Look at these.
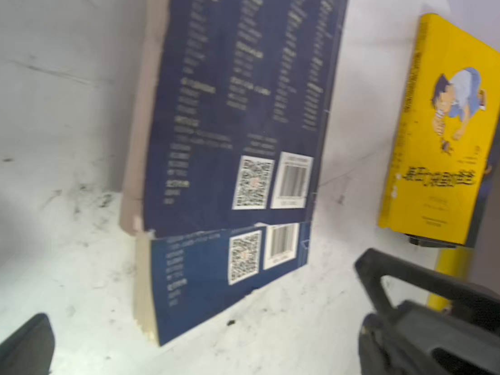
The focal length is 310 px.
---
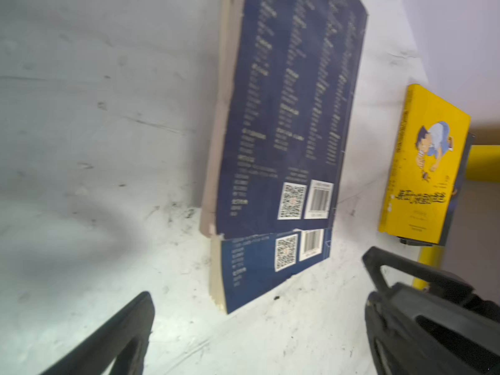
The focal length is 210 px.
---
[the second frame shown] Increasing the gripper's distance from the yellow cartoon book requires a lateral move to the left.
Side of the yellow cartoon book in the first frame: right.
